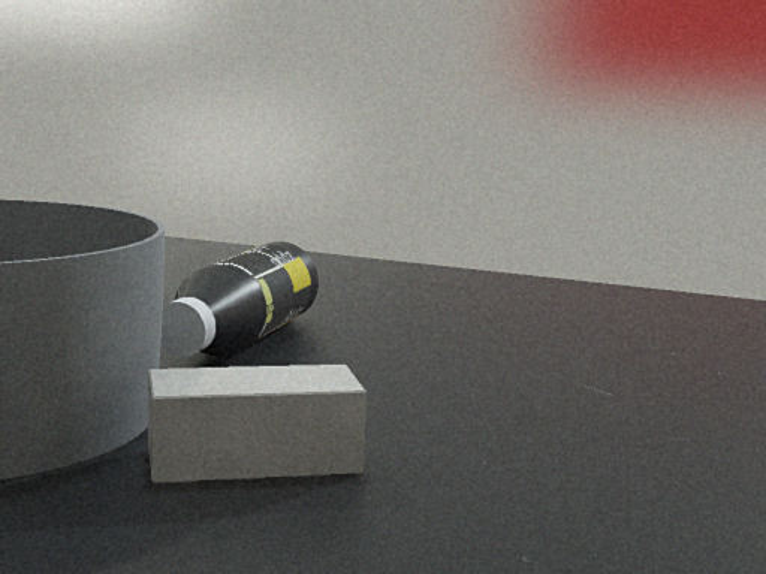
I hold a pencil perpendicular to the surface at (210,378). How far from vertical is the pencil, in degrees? 0°
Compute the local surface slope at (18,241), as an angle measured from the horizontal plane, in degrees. 89°
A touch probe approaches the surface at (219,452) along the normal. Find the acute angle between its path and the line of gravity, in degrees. 90°
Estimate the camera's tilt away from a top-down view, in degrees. 79°
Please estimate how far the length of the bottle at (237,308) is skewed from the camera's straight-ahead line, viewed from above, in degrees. 16°
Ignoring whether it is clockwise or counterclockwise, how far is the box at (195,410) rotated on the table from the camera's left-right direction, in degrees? 13°
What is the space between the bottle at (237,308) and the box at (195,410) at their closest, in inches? 4.3 inches
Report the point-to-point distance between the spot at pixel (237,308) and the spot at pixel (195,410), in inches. 7.1 inches
